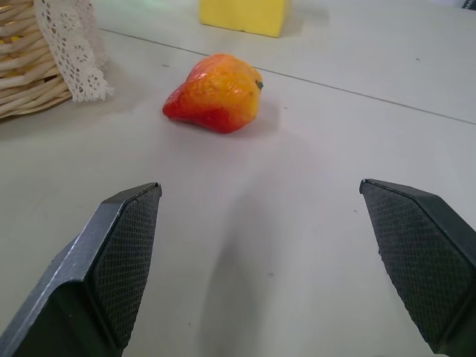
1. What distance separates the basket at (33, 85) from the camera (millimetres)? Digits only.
186
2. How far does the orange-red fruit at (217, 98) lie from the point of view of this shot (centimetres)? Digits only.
17.9
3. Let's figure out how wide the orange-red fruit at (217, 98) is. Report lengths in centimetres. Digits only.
4.9
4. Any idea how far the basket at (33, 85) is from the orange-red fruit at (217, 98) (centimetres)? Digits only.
11.9
